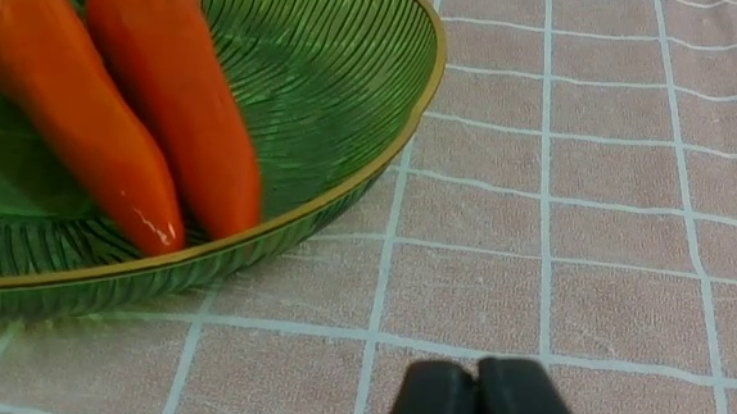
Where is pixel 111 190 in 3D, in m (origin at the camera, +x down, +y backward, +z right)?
(-0.005, -0.342, -0.074)

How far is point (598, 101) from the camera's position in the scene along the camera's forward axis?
0.44 metres

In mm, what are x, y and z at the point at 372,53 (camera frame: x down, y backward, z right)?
(-55, -410, 2)

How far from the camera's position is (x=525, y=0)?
1.646ft

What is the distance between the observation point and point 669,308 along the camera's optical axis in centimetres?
34.6

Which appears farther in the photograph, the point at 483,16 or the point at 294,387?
the point at 483,16

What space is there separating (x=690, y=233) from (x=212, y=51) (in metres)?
0.17

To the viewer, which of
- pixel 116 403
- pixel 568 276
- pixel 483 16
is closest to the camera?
pixel 116 403

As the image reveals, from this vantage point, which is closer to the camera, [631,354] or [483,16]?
[631,354]

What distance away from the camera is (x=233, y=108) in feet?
1.21

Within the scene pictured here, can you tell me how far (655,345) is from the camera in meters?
0.33

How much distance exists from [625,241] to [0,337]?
18.9 cm

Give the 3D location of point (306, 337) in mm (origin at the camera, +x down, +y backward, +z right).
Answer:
(37, -329, -17)

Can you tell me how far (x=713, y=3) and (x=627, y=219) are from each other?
0.574 ft

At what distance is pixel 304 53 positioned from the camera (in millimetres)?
428

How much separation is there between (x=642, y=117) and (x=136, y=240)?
19.6 cm

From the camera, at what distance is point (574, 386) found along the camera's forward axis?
0.32 metres

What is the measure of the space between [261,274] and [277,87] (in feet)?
0.31

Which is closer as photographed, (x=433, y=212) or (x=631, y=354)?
(x=631, y=354)

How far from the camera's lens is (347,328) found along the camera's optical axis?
1.091 feet

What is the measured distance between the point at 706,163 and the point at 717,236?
0.04m

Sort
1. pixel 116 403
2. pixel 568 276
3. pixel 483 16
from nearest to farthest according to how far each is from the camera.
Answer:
pixel 116 403
pixel 568 276
pixel 483 16

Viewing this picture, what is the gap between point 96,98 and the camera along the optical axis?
0.36 m
